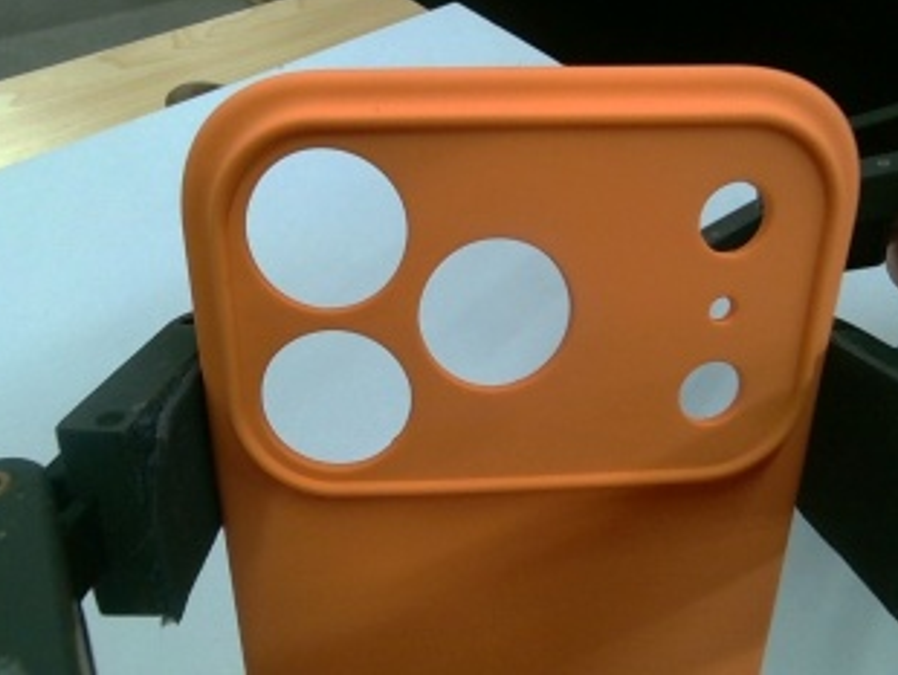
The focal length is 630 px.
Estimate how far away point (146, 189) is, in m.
0.34
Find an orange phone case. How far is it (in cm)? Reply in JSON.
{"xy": [551, 537], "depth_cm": 8.4}
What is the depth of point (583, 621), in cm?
8.9
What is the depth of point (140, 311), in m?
0.29
